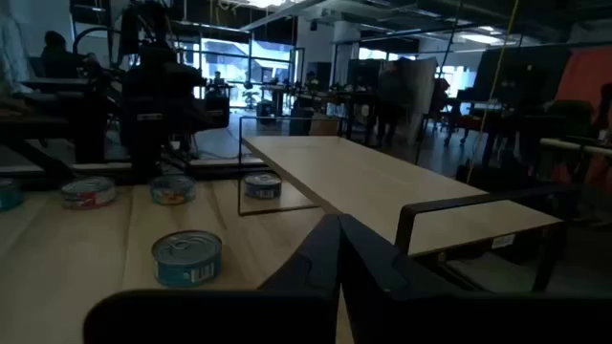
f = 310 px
**Question:** Can you tell me whether the spot at <380, 213> or the teal tin at <186, 257> is closer to the camera?
**Answer:** the spot at <380, 213>

**Question:** What distance separates the spot at <10, 265> from the camera?
**Answer:** 37.7 centimetres

**Question:** How much distance separates the camera from the spot at <491, 82>?
**Answer:** 281.4 centimetres

**Question:** I'd like to know which is nearer the camera: the spot at <490, 34> or the spot at <393, 214>.
**Answer:** the spot at <393, 214>

**Question:** Can you tell how far the spot at <153, 213> is from the camera?
**Answer:** 53.9 centimetres

**Question:** Is the camera more than 200 centimetres away from the spot at <587, 27>? (yes/no)
**Answer:** yes

